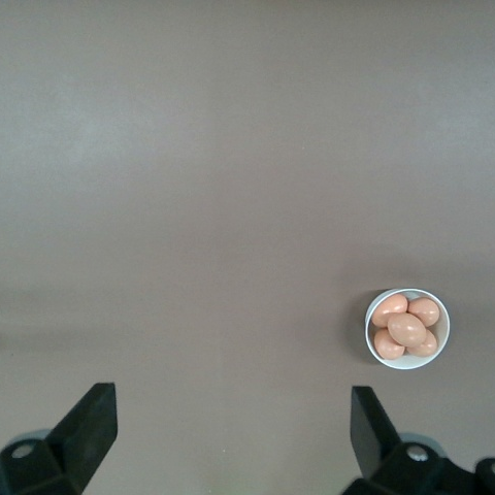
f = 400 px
**How wide is the bowl from the gripper's point of view in cm? Answer in a sentence.**
Side to side, the width of the bowl is about 12 cm.

